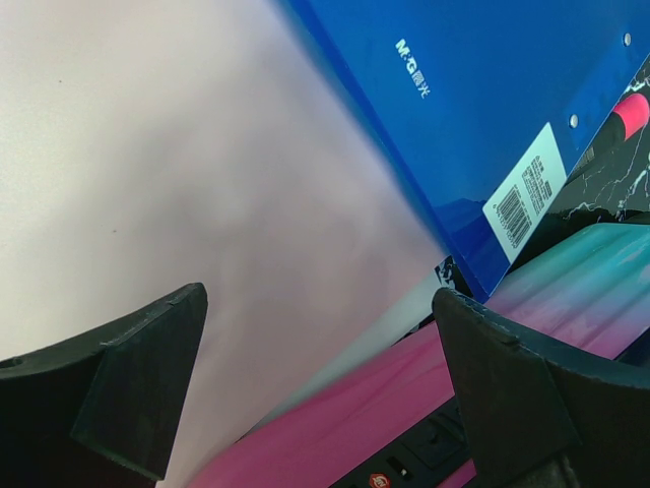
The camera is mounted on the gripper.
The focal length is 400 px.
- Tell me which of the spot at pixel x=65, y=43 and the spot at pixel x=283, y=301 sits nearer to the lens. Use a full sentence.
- In the comparison between the spot at pixel x=65, y=43 and the spot at pixel x=283, y=301, the closer to the camera is the spot at pixel x=65, y=43.
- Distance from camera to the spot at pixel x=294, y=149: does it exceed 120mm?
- Yes.
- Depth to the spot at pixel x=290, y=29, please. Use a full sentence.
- Along the camera's viewing axis, the spot at pixel x=290, y=29 is 165mm out.
